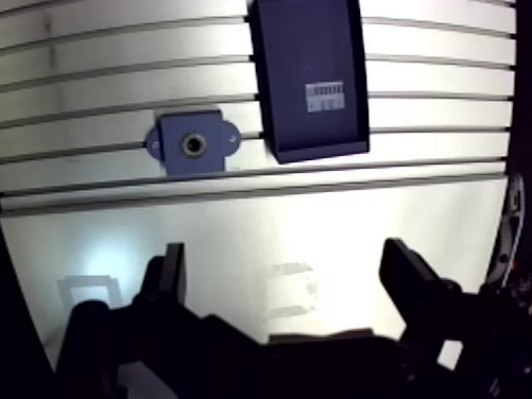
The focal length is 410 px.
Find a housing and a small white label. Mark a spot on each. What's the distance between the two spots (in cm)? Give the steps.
Housing: at (190, 141), depth ≈ 49.9 cm
Small white label: at (325, 98), depth ≈ 49.3 cm
Difference in the image plane ≈ 18.0 cm
Depth difference = 49.9 − 49.3 = 0.6 cm
Straight-line distance = √(difference in the image plane² + depth difference²) = √(18.0² + 0.6²) = 18.0 cm
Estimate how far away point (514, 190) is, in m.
0.545
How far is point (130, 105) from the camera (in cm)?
50.2
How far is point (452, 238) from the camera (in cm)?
57.4
